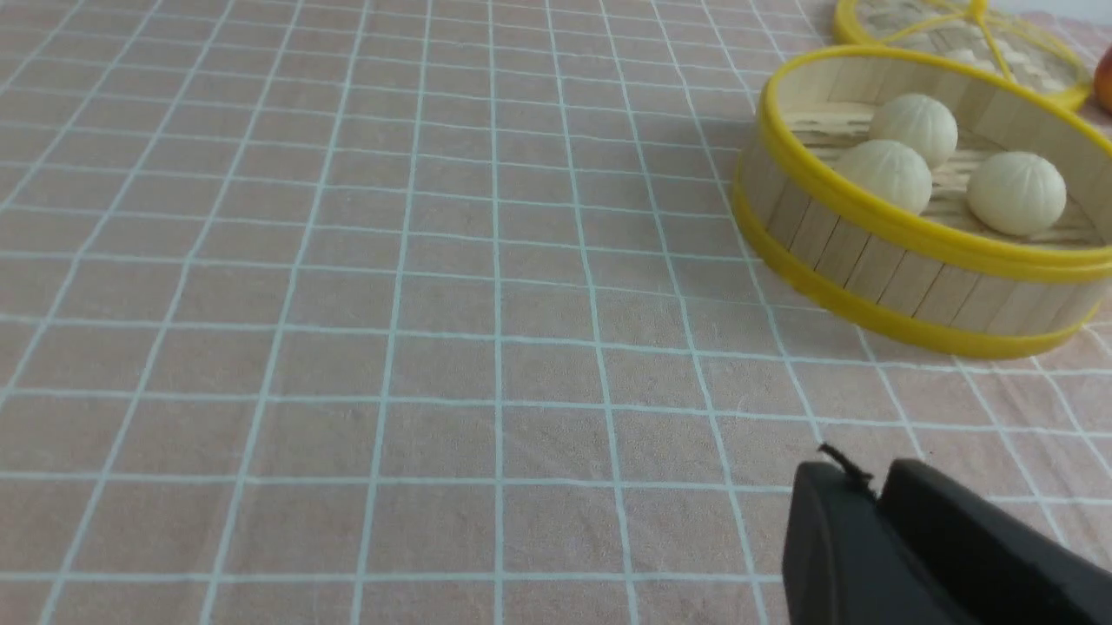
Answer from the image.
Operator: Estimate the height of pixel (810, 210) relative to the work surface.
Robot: approximately 4.2 cm
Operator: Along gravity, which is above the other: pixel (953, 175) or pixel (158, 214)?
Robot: pixel (953, 175)
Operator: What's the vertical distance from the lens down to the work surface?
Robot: approximately 25.7 cm
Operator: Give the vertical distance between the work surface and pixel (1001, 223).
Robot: approximately 3.2 cm
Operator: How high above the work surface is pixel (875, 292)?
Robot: approximately 1.9 cm
